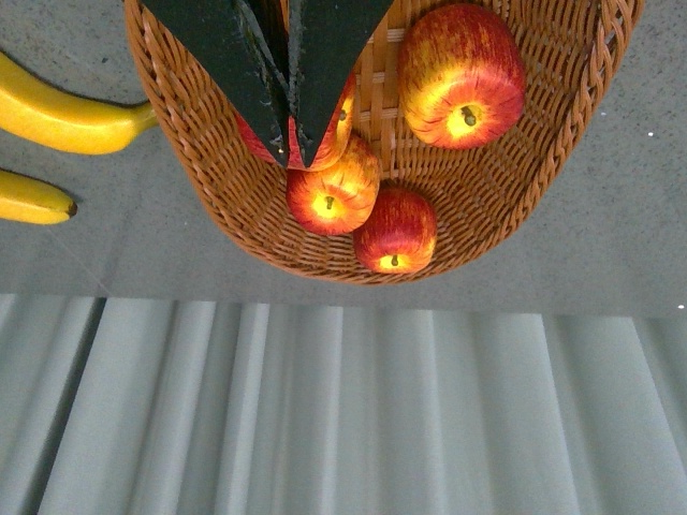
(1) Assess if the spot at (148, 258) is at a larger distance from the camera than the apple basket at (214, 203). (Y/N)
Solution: Y
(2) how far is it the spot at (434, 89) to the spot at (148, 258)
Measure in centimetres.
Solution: 43.5 cm
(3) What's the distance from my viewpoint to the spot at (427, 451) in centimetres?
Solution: 53.4 cm
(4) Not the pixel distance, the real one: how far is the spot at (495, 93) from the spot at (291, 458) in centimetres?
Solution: 50.9 cm
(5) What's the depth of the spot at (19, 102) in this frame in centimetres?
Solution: 28.3 cm
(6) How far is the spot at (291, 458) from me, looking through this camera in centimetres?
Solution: 55.5 cm
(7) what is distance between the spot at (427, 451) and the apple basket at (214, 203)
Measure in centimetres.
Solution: 41.4 cm
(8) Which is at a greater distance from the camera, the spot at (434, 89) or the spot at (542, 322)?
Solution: The spot at (542, 322)
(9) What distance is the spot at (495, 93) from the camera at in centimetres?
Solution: 21.3 cm
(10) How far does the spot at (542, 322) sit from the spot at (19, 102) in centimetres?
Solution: 66.5 cm
